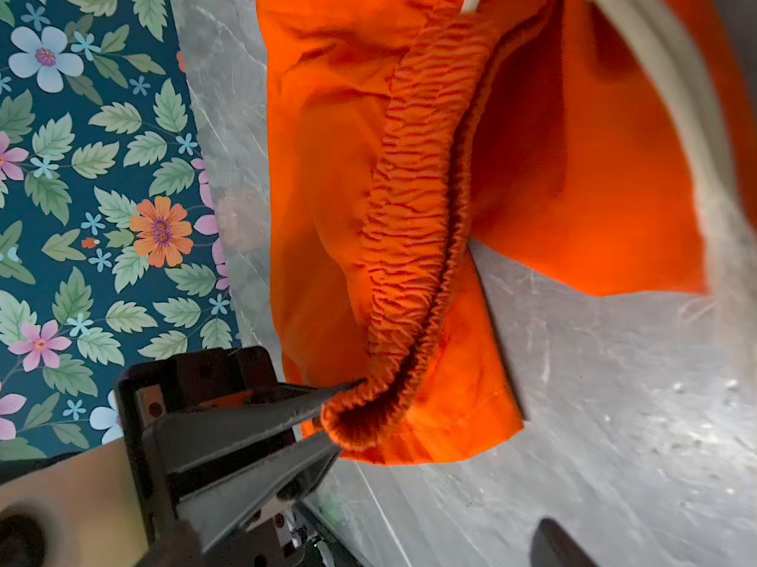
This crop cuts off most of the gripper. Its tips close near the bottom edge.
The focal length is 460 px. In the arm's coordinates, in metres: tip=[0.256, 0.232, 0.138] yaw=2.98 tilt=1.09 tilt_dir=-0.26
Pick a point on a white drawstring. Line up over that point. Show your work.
White drawstring: pixel (676, 70)
Spot straight below the gripper: (694, 375)
Gap right in the picture ≈ -0.009 m
Gap up in the picture ≈ 0.086 m
Picture right, in the arm's axes = (cos(yaw), sin(yaw)) = (cos(2.98), sin(2.98)) = (-0.987, 0.161)
Picture up, in the arm's axes = (-sin(yaw), cos(yaw)) = (-0.161, -0.987)
Move = gap right × picture right + gap up × picture up = -0.009 × (-0.987, 0.161) + 0.086 × (-0.161, -0.987) = (-0.005, -0.086) m
New position = tip + move = (0.256, 0.232) + (-0.005, -0.086) = (0.251, 0.146) m
Distance to move = √((-0.005)² + (-0.086)²) = 0.086 m
Lined up already (within 0.02 m)? 0.086 ≥ 0.02, so no
